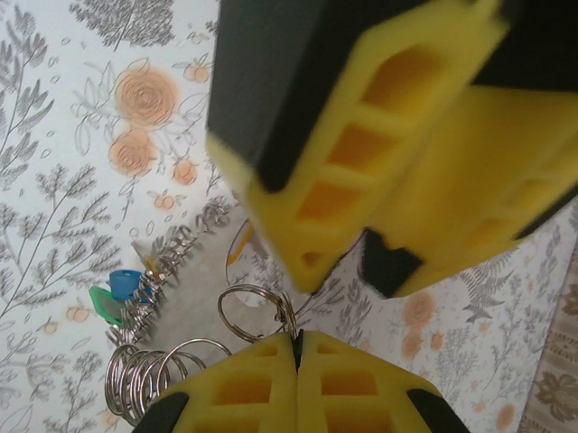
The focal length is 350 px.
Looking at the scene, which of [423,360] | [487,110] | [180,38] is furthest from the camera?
[423,360]

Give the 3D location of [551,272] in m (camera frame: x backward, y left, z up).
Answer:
(-0.492, -0.367, -0.080)

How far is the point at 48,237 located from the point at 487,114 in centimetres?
26.4

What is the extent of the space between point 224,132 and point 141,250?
22.8cm

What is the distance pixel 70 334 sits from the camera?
0.820 feet

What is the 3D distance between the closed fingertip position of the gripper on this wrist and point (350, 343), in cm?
28.8

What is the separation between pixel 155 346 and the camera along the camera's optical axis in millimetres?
276

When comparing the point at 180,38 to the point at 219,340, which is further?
the point at 219,340

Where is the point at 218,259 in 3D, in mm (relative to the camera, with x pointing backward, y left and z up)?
(-287, 60, -35)

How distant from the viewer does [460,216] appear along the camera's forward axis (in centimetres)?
7.9

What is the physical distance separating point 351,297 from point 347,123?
319 mm

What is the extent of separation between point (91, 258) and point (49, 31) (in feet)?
0.490

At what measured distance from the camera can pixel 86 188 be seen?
0.788 ft

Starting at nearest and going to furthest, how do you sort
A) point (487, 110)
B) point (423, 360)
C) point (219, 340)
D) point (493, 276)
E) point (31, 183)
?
point (487, 110)
point (31, 183)
point (219, 340)
point (423, 360)
point (493, 276)

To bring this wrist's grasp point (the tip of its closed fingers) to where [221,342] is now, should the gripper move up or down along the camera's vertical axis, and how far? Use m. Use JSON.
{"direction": "down", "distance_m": 0.072}

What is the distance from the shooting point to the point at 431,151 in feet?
0.269

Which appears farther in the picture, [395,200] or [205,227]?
[205,227]

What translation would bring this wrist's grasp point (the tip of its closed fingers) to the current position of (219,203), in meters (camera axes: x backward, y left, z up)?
(-0.187, 0.059, 0.046)

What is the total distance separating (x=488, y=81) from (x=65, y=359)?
30.1 cm

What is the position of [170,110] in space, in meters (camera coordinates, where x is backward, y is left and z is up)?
(-0.255, 0.088, 0.077)

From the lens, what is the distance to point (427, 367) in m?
0.414

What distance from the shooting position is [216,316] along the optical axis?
0.293 metres

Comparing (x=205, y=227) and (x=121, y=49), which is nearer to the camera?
(x=121, y=49)

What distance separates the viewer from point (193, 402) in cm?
6.1

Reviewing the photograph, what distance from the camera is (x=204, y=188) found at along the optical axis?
0.898 feet

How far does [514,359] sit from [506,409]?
0.077 metres

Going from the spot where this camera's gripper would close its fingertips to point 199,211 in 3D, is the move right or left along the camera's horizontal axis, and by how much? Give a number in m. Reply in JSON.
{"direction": "left", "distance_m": 0.073}
